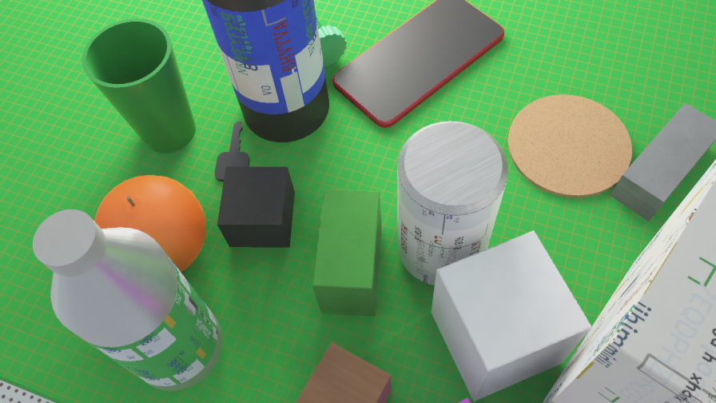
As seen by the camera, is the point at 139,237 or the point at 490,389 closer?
the point at 139,237

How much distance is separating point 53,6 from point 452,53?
15.58 inches

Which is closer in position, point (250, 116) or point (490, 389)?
point (490, 389)

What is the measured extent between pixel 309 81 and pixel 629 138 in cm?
26.2

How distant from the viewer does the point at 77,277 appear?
12.56 inches

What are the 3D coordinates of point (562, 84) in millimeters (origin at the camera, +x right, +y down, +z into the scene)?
(177, -101, 560)

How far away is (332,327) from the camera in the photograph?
0.468 meters

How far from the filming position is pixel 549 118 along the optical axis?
53.9 cm

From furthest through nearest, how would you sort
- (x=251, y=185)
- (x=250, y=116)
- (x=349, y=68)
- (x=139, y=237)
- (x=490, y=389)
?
(x=349, y=68) → (x=250, y=116) → (x=251, y=185) → (x=490, y=389) → (x=139, y=237)

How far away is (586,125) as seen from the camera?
534 mm

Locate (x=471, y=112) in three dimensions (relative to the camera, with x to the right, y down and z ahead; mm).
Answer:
(96, -76, 551)

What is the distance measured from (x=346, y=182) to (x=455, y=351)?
0.544ft

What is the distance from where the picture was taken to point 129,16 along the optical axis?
629 millimetres

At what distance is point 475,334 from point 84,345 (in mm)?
285

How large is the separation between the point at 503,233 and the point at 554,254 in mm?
41

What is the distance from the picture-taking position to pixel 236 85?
0.499 meters

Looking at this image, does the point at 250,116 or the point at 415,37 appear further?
the point at 415,37

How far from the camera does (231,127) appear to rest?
55.8cm

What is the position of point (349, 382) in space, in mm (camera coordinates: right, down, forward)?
(-5, 113, 405)

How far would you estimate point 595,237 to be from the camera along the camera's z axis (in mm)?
490

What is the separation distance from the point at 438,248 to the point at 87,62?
287mm

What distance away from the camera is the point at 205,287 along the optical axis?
19.22 inches

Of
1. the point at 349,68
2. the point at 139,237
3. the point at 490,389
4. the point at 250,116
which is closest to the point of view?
the point at 139,237
